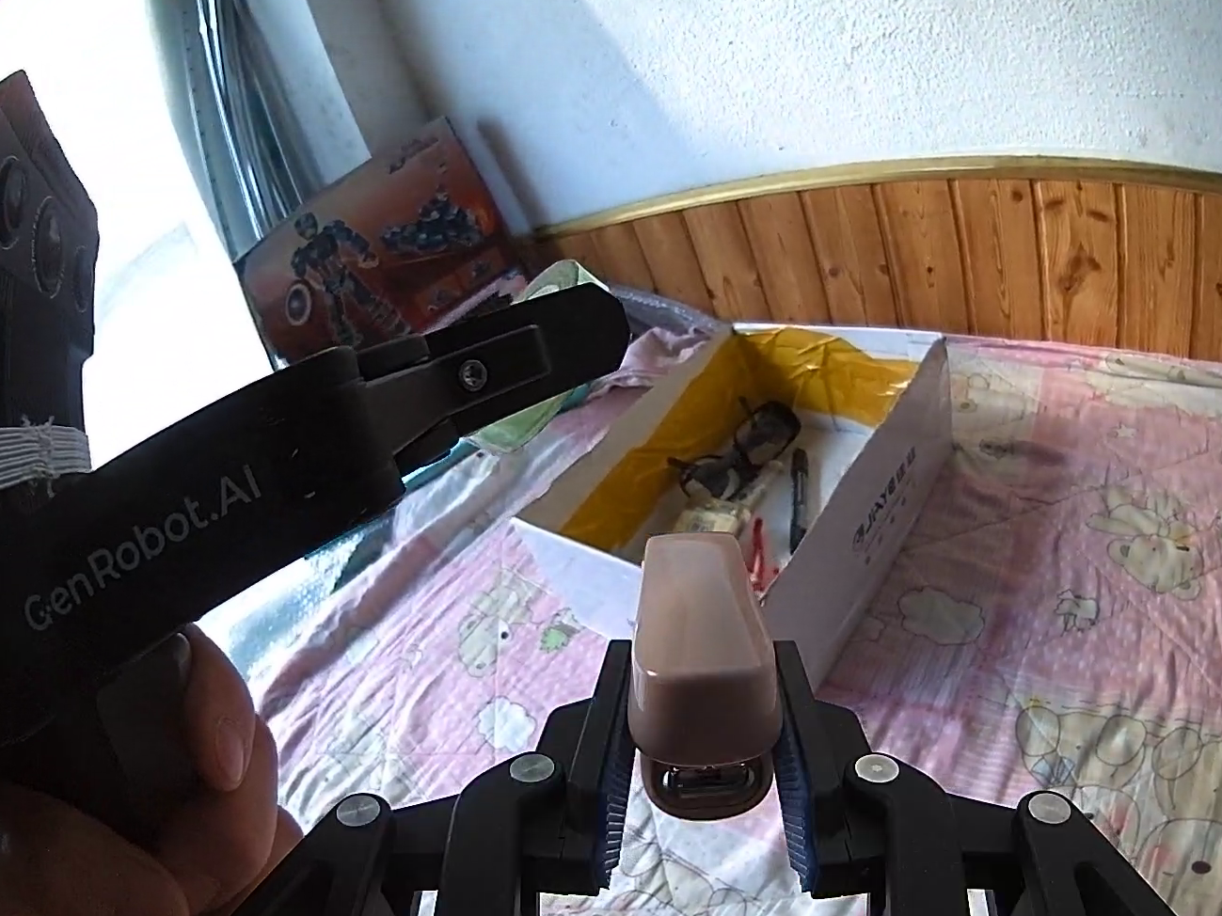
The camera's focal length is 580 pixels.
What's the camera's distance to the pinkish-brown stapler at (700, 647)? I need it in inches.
~3.5 in
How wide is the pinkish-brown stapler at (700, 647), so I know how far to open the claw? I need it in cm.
~2.2 cm
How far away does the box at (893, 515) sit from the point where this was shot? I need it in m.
~0.397 m
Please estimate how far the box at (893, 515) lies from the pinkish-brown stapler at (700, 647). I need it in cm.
~33.8 cm
